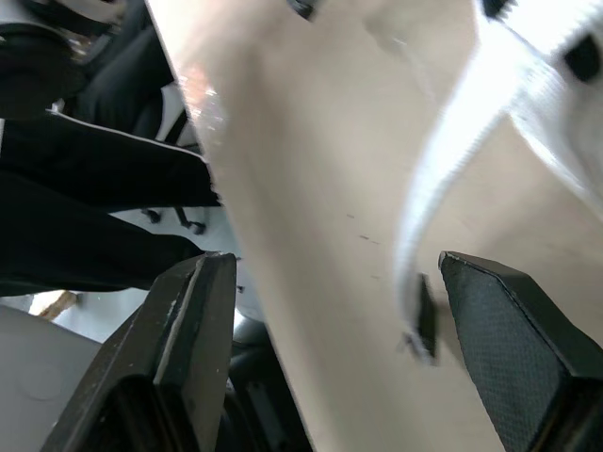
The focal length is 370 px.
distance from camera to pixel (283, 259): 17 cm
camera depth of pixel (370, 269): 14 cm
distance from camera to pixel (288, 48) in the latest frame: 21 cm
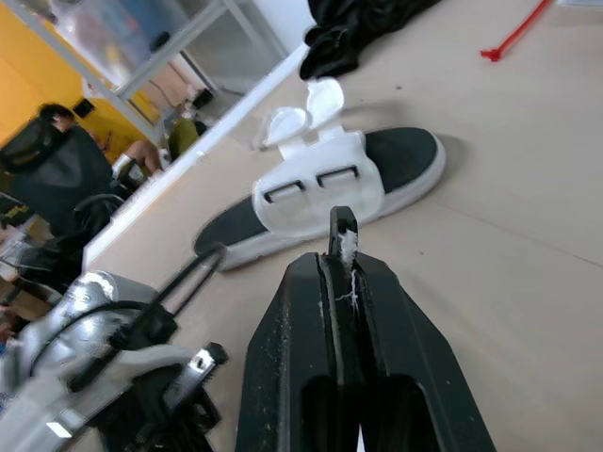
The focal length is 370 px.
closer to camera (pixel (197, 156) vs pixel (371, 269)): pixel (371, 269)
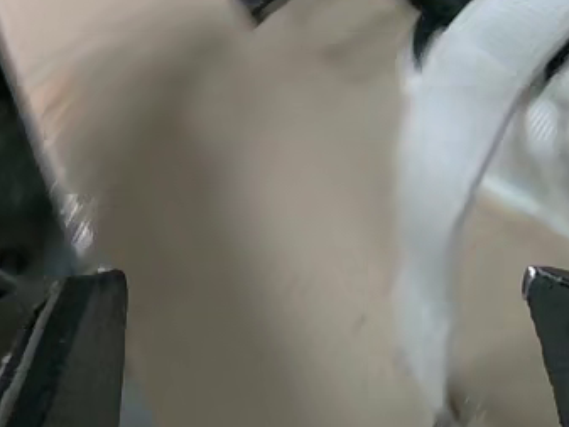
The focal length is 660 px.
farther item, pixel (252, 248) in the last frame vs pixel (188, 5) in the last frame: pixel (188, 5) in the last frame
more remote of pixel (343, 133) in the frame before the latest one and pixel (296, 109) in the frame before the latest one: pixel (296, 109) in the frame before the latest one
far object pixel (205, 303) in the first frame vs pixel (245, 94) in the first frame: pixel (245, 94) in the first frame
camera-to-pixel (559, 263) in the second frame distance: 20 cm
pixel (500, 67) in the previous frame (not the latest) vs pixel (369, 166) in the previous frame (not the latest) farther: pixel (500, 67) in the previous frame (not the latest)
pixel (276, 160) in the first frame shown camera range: 19 cm
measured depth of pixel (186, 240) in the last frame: 24 cm
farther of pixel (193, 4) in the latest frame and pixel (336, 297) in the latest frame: pixel (193, 4) in the latest frame
